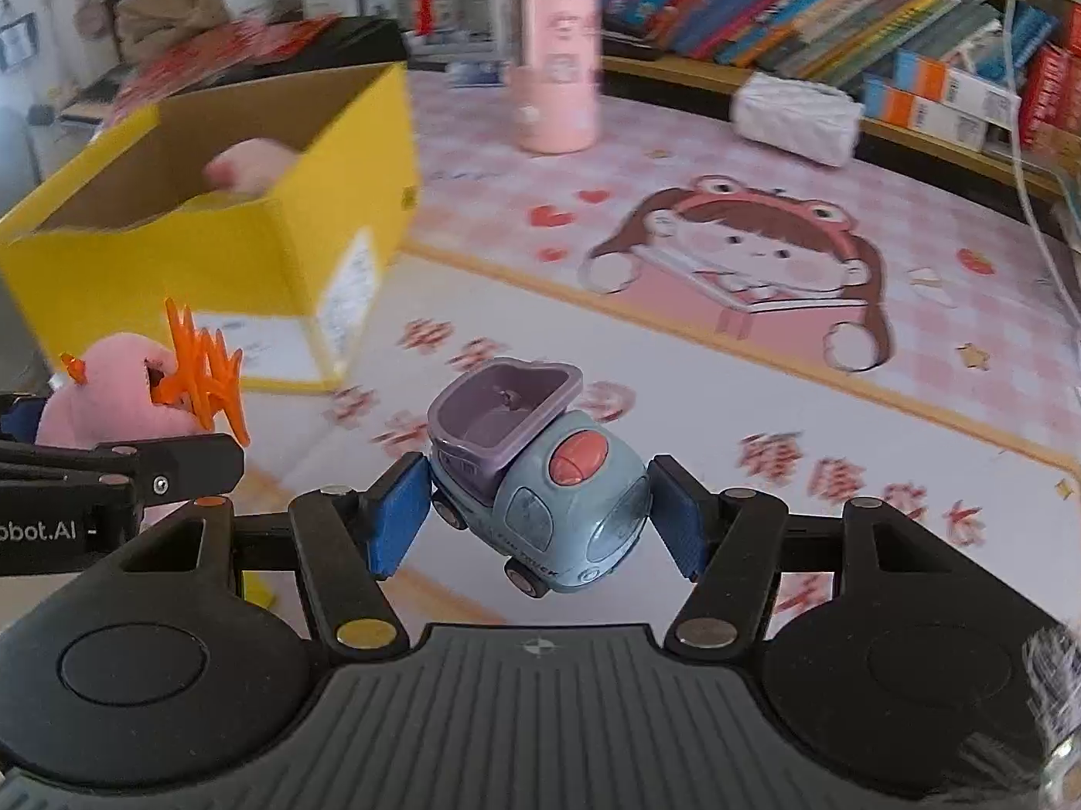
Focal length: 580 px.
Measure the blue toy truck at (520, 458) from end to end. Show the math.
Physical size: about 5.6 cm
Edges: (462, 376), (604, 576)
Apparent size = sqrt((604 - 462)^2 + (576 - 376)^2) = 245 px
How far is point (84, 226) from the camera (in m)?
0.318
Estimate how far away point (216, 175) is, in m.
0.352
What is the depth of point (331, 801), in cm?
3.2
